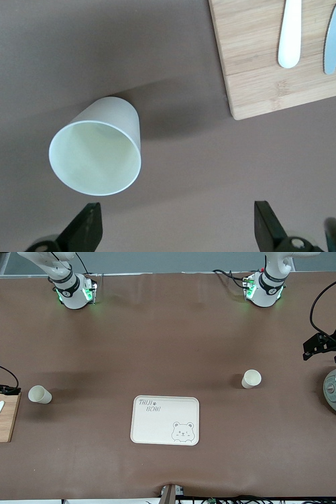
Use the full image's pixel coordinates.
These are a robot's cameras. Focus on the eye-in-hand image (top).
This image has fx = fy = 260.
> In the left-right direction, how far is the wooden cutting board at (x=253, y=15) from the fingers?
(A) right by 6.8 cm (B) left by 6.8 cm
A
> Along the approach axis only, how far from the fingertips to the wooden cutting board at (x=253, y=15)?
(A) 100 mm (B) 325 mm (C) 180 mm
A
